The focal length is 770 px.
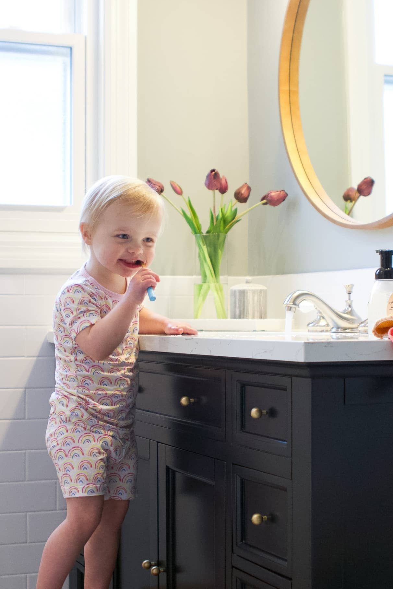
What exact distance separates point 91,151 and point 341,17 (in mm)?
888

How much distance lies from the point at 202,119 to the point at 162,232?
0.41 meters

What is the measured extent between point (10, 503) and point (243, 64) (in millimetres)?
1644

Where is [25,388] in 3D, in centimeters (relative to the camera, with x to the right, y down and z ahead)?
(-52, 29, 236)

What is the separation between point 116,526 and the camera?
1659 millimetres

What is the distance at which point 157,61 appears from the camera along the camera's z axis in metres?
2.62

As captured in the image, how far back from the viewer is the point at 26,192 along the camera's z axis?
2498 mm

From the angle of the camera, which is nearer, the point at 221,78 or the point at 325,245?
the point at 325,245

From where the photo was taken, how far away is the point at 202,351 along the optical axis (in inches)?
58.1

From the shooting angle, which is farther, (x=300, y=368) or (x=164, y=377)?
(x=164, y=377)

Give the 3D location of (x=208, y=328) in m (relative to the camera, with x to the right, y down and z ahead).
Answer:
(0.03, 0.10, 2.30)

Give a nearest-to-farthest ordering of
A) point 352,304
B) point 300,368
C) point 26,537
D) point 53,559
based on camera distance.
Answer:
point 300,368 < point 53,559 < point 352,304 < point 26,537

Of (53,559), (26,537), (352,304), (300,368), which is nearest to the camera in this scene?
(300,368)

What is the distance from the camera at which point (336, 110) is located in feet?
6.91

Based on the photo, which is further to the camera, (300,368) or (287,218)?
(287,218)

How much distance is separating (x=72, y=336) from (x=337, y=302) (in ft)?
2.59

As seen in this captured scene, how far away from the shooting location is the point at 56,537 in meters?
1.56

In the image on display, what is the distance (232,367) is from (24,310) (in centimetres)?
112

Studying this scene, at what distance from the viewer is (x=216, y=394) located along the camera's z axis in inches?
58.6

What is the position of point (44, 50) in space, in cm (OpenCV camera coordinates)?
(-49, -78, 255)

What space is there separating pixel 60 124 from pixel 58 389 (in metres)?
1.18

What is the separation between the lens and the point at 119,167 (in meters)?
2.50

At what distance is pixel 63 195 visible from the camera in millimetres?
2532
